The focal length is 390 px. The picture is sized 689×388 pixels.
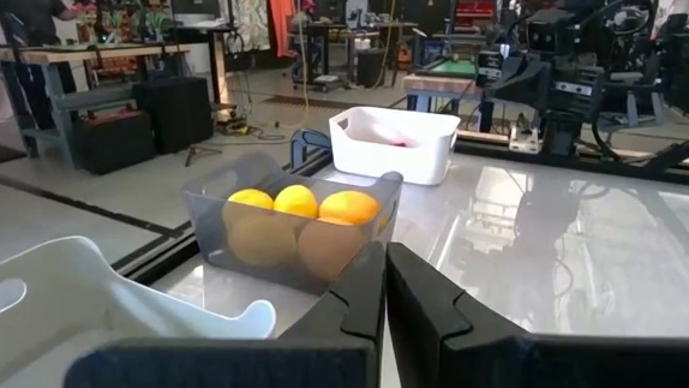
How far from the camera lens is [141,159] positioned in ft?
10.32

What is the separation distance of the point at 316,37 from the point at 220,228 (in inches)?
203.45

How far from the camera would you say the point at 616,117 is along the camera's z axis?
0.52 meters

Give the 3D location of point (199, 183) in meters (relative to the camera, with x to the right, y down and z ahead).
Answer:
(-0.149, -0.011, 0.402)

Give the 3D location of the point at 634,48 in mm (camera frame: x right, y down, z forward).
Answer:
(391, -196, 511)

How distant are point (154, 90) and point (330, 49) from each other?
280.0 cm

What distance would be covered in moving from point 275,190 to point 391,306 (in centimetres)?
40.4

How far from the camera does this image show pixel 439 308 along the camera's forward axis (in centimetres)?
6.7

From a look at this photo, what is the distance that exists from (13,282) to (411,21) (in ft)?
16.93

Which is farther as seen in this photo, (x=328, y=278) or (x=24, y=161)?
(x=24, y=161)

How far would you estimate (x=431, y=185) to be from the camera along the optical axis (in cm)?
58.8

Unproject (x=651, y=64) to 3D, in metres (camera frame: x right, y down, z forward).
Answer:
(0.405, -0.171, 0.500)

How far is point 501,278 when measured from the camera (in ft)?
1.25

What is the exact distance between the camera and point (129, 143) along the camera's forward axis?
304.7 centimetres

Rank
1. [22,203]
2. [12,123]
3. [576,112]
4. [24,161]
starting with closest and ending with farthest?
[576,112] → [22,203] → [24,161] → [12,123]

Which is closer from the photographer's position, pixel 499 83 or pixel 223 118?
pixel 499 83

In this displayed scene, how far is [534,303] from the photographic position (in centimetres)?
34.6

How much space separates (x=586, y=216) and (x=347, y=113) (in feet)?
1.32

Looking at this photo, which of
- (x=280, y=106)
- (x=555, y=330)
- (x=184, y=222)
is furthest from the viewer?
(x=280, y=106)

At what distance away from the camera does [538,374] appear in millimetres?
36

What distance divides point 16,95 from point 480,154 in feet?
12.34

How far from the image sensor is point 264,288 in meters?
0.36

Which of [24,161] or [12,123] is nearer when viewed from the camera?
[24,161]
